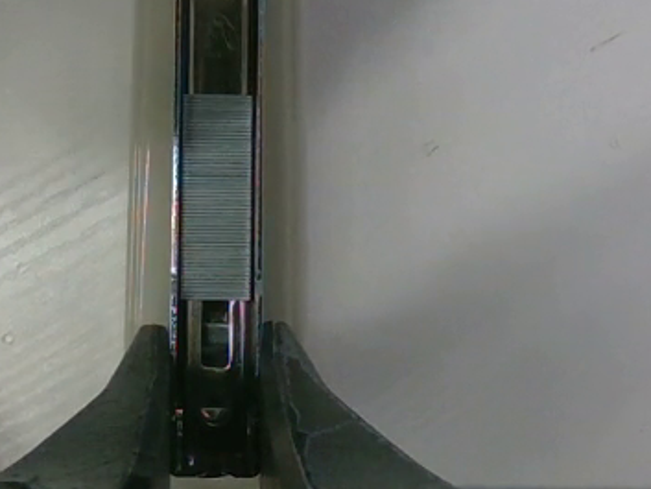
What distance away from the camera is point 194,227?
0.13 m

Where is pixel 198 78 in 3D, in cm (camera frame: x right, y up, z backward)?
(-2.2, 2.8, -13.3)

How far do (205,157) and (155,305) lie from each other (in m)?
0.04

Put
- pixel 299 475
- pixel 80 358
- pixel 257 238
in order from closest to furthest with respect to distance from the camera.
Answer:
pixel 299 475 → pixel 257 238 → pixel 80 358

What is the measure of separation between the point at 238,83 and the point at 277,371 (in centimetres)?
5.0

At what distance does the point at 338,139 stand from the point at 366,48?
20 mm

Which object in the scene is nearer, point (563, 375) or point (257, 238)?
point (257, 238)

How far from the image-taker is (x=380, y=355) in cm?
16.8

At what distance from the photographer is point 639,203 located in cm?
17.5

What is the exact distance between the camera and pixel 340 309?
0.548ft

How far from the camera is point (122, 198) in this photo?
0.529 feet

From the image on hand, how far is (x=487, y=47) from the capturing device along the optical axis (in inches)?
6.76

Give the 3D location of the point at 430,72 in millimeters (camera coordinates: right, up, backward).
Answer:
(21, 36, -170)

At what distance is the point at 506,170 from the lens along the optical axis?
0.564ft

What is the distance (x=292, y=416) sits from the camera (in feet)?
0.32

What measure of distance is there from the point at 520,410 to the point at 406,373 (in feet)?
0.08

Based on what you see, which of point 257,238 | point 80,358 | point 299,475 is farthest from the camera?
point 80,358

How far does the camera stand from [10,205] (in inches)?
6.23

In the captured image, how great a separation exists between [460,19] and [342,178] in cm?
4.1

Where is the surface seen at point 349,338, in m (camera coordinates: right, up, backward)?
(0.004, -0.019, -0.167)

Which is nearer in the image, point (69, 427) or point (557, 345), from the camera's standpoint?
point (69, 427)
